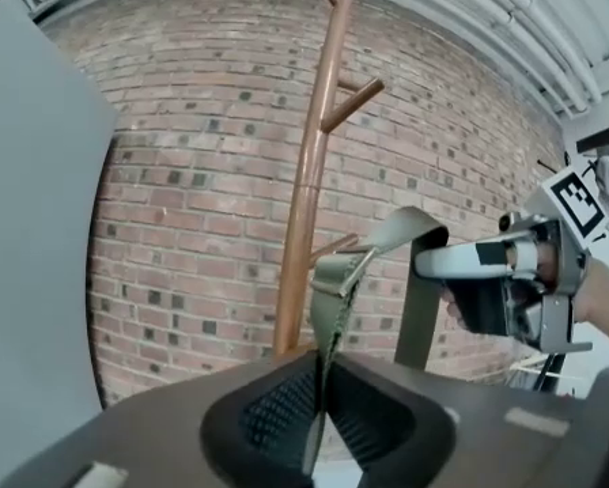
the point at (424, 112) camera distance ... 0.636 m
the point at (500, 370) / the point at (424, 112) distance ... 1.272 m
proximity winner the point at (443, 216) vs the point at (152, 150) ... The point at (152, 150)
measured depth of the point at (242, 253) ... 0.559 m
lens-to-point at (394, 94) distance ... 0.624 m
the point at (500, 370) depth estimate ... 0.656 m
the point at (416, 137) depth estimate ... 0.627 m
